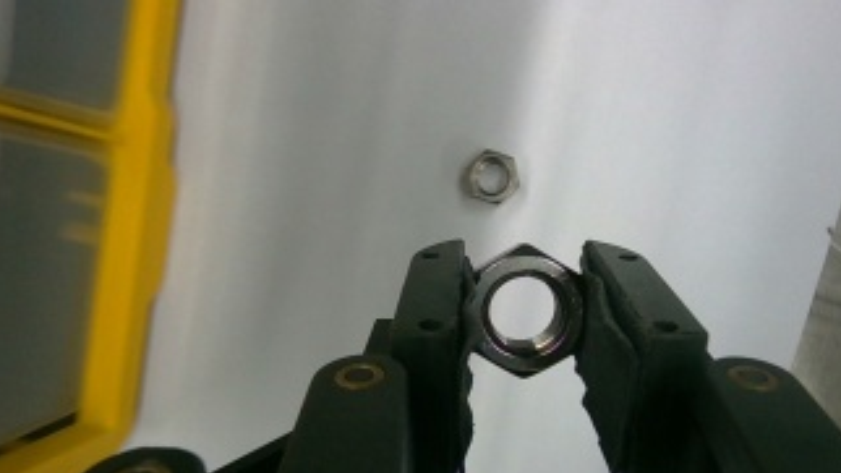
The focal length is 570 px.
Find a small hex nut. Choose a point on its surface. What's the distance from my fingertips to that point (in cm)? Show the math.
Where the fingertips would meet: pixel (537, 346), depth ≈ 11.2 cm
Small hex nut: pixel (492, 171), depth ≈ 24.5 cm
Ahead = object depth - fingertip depth = 24.5 - 11.2 = 13.3 cm
Right of the fingertips ≈ -0.7 cm
Down from the fingertips ≈ -6.8 cm
Straight-line distance = √(ahead² + right² + down²) = √(13.3² + (-0.7)² + (-6.8)²) = 15.0 cm
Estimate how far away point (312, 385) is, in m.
0.075
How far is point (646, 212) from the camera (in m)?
0.245
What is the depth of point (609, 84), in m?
0.238
